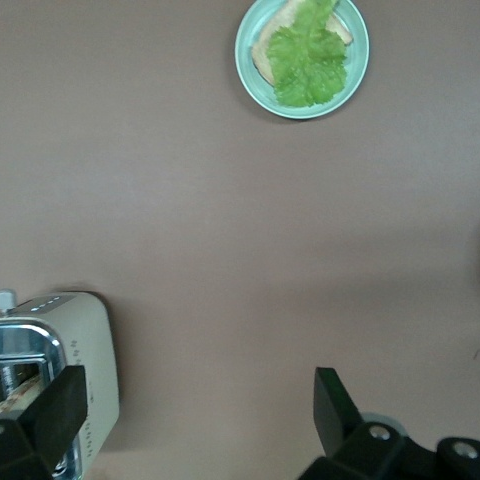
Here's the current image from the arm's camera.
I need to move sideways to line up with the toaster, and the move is 25.6 cm to the left.
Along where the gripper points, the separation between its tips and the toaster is 30.9 cm.
